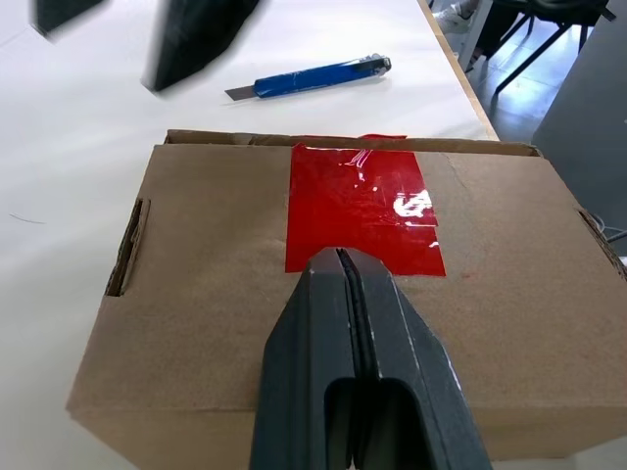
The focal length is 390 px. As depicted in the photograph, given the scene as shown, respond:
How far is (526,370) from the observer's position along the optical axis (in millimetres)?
91

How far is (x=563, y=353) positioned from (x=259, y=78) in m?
0.283

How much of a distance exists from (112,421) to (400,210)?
9.5 centimetres

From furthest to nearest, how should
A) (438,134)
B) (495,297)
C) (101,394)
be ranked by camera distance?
1. (438,134)
2. (495,297)
3. (101,394)

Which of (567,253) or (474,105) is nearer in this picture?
(567,253)

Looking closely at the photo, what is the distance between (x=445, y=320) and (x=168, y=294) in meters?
0.071

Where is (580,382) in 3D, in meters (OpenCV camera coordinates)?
(0.063, 0.034, 0.090)

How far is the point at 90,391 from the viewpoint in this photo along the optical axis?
80 mm

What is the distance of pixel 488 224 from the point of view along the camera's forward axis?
4.79 inches

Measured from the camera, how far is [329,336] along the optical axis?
0.061m

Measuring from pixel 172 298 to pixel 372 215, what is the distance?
0.207ft

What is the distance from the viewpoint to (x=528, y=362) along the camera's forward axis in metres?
0.092

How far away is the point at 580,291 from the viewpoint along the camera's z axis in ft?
0.354

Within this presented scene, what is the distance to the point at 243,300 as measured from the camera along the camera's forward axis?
0.098 m

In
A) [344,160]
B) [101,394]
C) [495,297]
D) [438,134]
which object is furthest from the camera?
[438,134]

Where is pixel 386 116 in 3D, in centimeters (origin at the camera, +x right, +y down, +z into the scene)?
(5.4, -9.0, 28.8)

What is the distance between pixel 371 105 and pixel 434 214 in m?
0.196

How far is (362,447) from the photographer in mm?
64

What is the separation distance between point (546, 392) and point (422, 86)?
0.940 feet

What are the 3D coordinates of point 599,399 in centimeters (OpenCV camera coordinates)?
(6.5, 3.7, 8.7)

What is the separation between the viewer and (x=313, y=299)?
0.068 metres

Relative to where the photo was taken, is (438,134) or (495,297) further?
(438,134)
